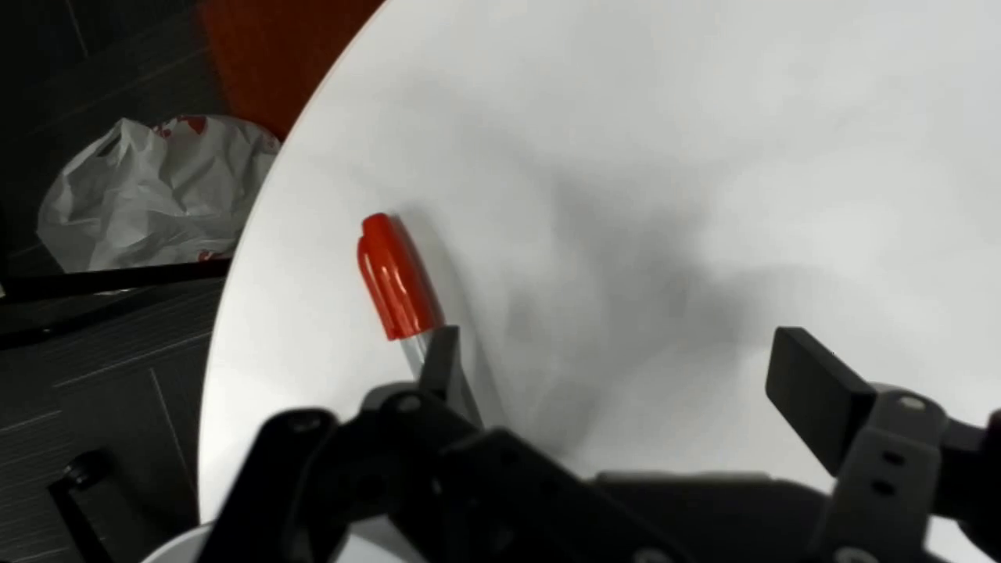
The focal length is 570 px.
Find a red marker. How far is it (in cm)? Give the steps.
Location: (387, 263)
Edge pixels: (374, 304), (425, 283)
Apparent size = √((425 − 374)² + (304 − 283)²) = 55 px
Real size ≈ 2.1 cm
Depth = focal length × real size / apparent size = 570 × 2.1 / 55 = 21.8 cm
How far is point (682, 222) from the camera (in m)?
0.211
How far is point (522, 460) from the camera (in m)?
0.091
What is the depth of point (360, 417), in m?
0.120
